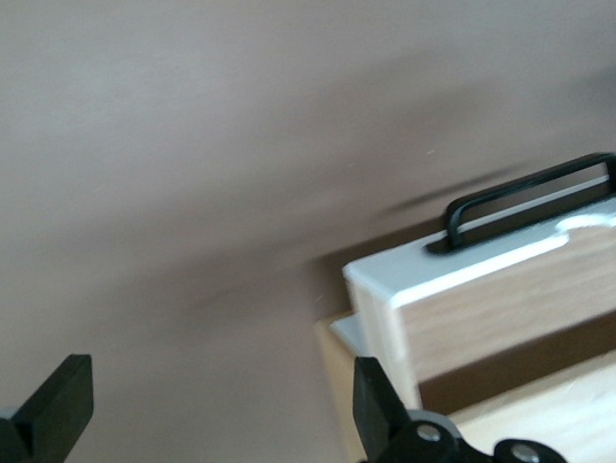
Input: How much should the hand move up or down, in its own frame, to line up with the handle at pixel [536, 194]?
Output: up by 1.8 in
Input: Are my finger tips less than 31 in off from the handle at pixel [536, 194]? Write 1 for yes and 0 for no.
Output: 1
